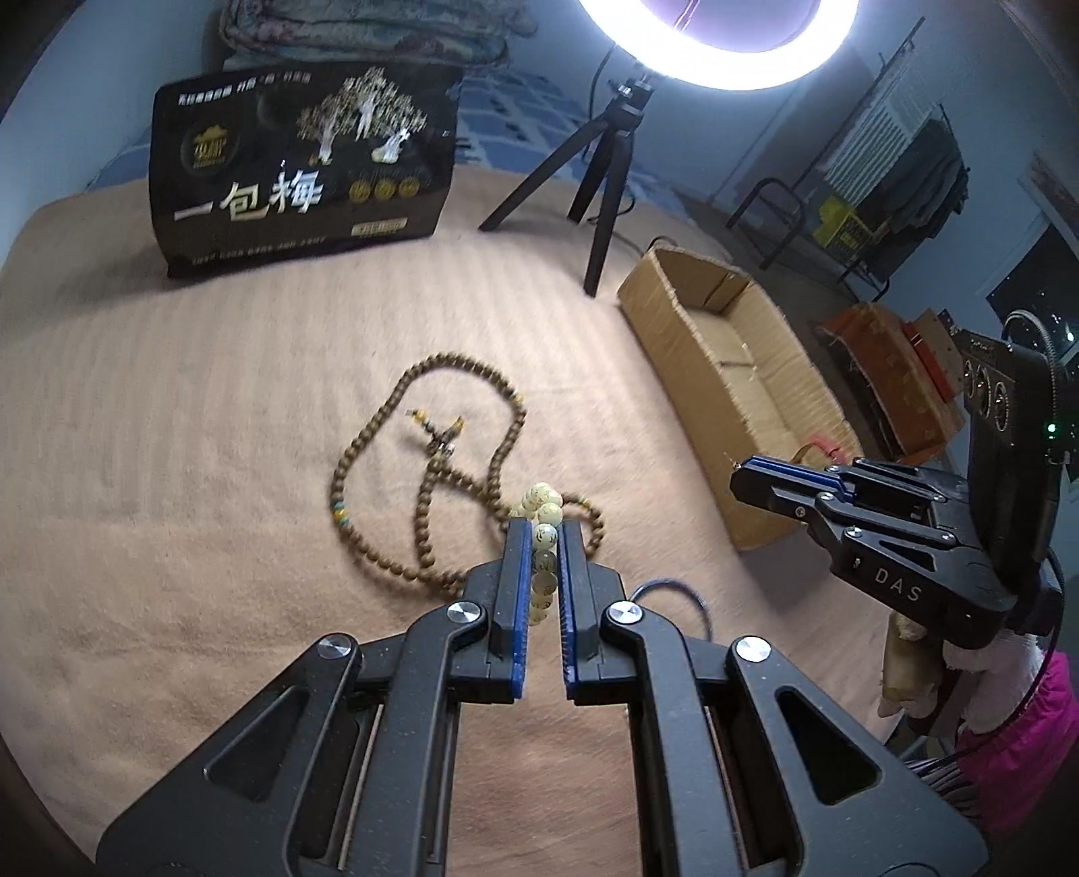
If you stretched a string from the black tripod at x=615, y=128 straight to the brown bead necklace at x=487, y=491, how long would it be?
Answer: 30.9 cm
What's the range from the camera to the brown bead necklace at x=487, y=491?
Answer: 22.3 cm
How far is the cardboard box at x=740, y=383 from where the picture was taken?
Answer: 38.2 cm
